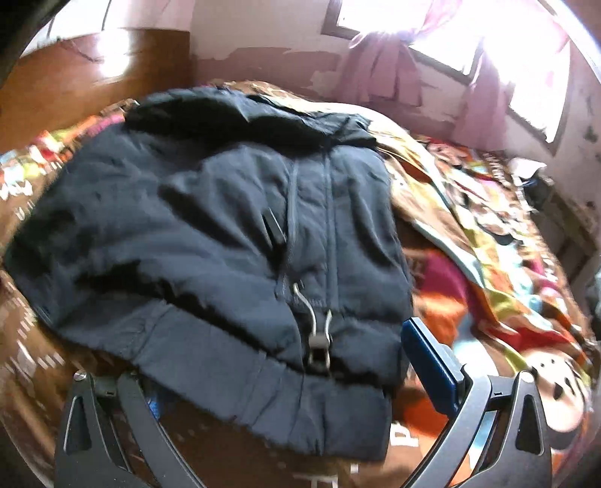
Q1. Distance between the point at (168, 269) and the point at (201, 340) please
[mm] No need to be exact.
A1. 48mm.

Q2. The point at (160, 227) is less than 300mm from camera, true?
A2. Yes.

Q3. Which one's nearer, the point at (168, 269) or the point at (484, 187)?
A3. The point at (168, 269).

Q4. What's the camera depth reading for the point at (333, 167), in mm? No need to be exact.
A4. 242mm.

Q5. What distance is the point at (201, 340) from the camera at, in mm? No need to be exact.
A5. 111mm.

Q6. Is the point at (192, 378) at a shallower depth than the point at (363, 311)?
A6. Yes.

